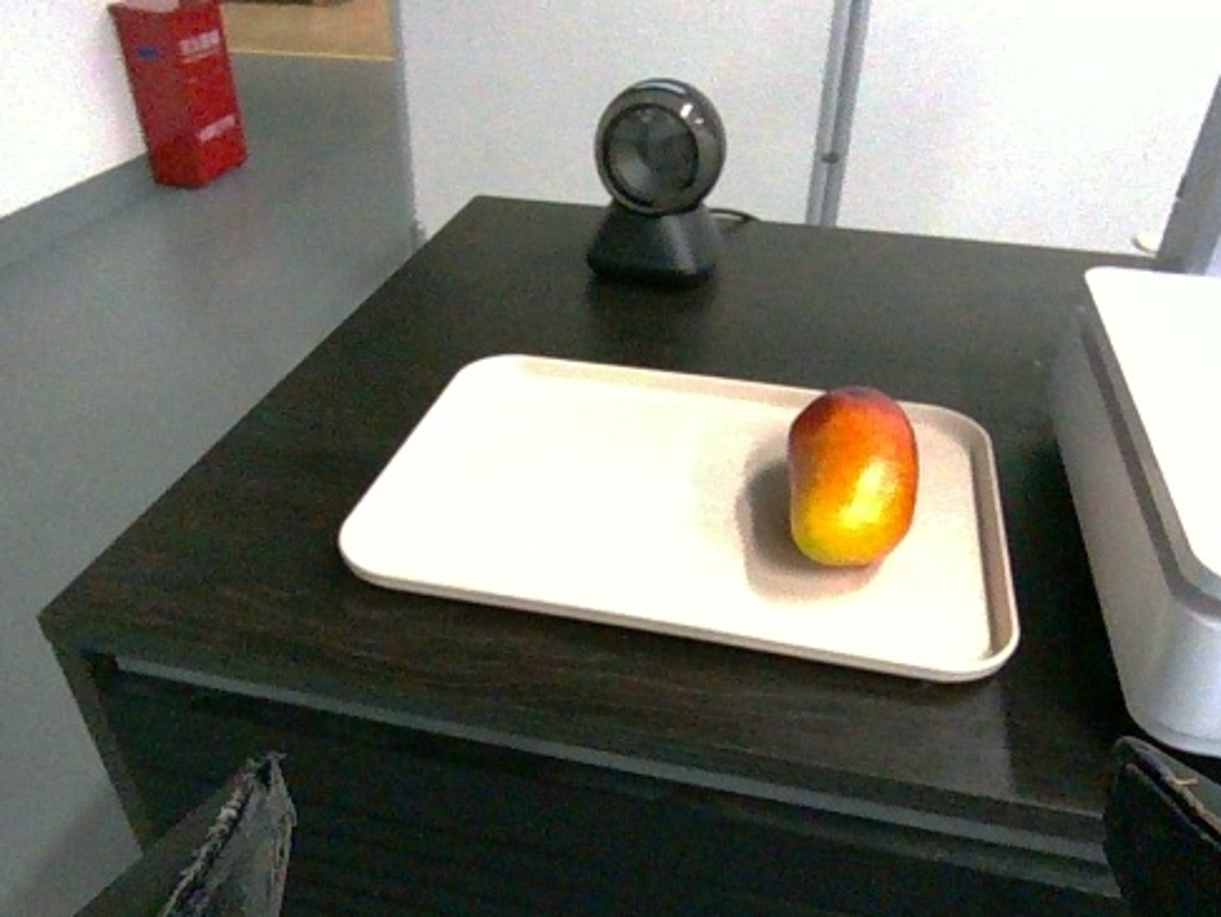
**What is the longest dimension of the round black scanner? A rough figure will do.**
5 inches

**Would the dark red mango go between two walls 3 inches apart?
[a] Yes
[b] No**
[a] Yes

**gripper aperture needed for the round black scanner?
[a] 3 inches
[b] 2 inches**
[a] 3 inches

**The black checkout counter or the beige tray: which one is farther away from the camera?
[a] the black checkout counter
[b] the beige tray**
[b] the beige tray

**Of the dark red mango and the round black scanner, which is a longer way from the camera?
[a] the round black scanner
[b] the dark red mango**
[a] the round black scanner

